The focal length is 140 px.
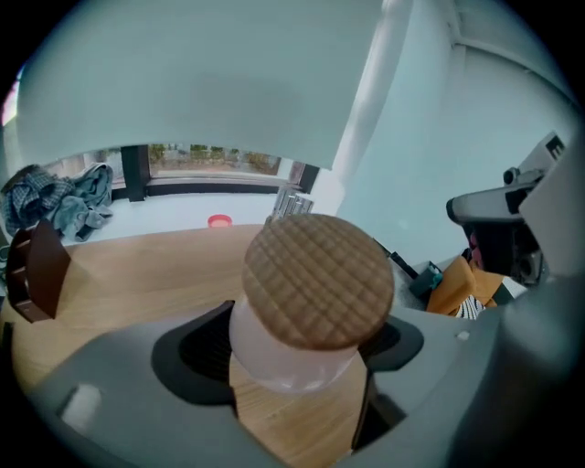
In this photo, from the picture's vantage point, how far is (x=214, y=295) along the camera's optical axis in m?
0.207

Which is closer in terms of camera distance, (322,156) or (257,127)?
(257,127)

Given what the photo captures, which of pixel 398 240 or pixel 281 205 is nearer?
pixel 281 205

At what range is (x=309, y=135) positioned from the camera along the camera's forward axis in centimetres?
53.4

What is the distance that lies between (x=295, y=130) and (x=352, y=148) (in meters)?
0.299

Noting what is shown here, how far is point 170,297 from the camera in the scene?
176mm

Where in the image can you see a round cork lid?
(317,281)

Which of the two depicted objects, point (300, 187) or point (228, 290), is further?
point (300, 187)

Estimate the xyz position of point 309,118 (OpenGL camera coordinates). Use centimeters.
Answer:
(7.1, 48.7, -48.4)

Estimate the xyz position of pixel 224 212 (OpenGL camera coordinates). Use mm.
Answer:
(-279, 83, -528)

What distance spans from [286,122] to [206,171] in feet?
1.695

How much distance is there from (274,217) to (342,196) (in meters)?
0.502

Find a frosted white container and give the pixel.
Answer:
[291, 357]

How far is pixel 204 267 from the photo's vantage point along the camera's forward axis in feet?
0.797

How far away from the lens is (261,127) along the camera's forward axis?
444 millimetres

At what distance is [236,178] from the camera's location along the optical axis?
71.8cm

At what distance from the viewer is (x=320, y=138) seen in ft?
1.837

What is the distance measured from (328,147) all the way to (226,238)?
0.619 m

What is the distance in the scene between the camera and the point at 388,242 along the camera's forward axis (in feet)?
4.307
